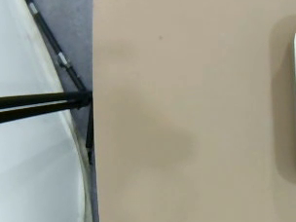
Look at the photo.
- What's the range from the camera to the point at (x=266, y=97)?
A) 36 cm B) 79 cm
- A
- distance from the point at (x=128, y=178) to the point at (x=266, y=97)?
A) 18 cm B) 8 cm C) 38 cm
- A
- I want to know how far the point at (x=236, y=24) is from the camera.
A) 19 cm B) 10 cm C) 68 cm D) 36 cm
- D
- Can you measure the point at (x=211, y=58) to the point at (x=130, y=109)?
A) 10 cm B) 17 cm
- A
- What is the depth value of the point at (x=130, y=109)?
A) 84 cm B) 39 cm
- B
